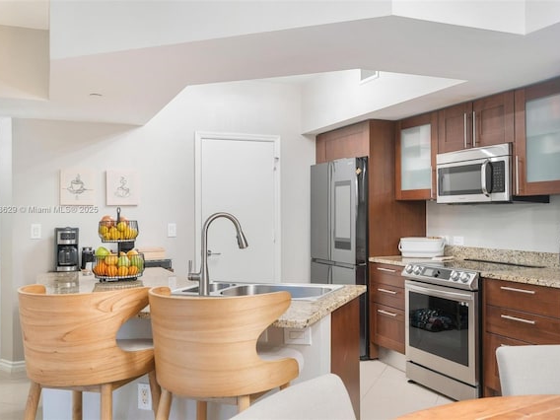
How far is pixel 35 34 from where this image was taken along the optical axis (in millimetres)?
3966

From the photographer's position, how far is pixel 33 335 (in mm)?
2180

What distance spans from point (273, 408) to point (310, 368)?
1.19 m

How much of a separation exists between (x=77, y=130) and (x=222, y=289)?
2.64 metres

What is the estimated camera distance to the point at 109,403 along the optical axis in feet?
7.14

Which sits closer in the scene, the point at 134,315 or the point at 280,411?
the point at 280,411

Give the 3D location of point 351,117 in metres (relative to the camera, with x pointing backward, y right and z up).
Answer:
(-4.66, 0.63, 0.82)

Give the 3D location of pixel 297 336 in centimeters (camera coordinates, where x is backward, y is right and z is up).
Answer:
(-233, 8, -56)

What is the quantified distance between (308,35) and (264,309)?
134 cm

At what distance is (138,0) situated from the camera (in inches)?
105

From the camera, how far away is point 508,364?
1.67 metres

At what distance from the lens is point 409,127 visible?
15.0 ft

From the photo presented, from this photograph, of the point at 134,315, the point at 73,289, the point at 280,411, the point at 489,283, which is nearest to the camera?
the point at 280,411

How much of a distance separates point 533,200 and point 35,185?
3985 millimetres

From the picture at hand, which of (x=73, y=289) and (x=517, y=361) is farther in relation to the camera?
(x=73, y=289)

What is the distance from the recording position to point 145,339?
257 cm

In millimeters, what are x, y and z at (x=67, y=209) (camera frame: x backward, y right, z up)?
(-4677, -1872, 4)

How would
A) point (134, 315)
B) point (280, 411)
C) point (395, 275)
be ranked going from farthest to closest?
point (395, 275) → point (134, 315) → point (280, 411)

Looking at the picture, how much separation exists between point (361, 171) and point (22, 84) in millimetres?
2770

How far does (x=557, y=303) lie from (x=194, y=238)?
3.21 meters

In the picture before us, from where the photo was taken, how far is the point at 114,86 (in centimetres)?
340

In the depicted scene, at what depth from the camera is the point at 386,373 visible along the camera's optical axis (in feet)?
14.1

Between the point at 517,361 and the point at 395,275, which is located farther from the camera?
the point at 395,275
